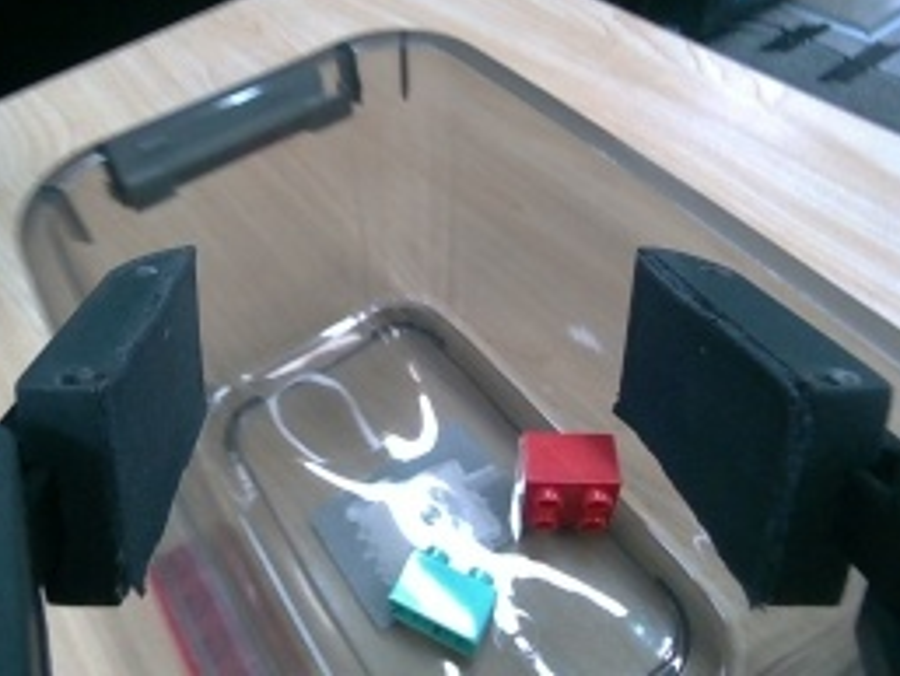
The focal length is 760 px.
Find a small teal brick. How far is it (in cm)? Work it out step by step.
Pixel: (442, 600)
Opposite edges: (402, 578), (489, 622)
Apparent size = √((489 − 402)² + (622 − 578)²) = 97 px
True size ≈ 3.1 cm
Depth = focal length × true size / apparent size = 760 × 3.1 / 97 = 24.3 cm
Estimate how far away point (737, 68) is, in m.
0.459
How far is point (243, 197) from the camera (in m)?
0.286
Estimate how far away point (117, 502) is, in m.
0.072
